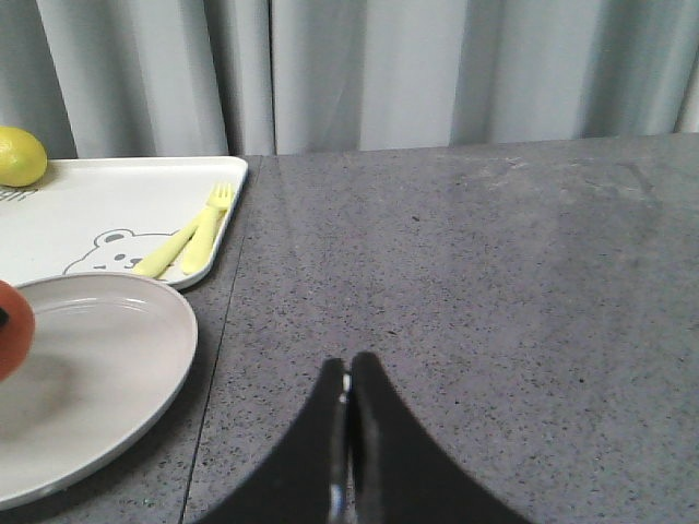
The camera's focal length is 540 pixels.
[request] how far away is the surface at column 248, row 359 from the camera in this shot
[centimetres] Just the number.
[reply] 37.1
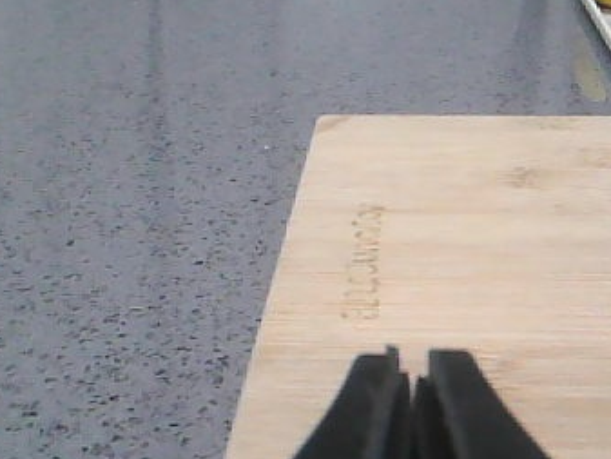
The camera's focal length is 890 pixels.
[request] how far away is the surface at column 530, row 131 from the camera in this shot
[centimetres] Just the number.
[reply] 35.1
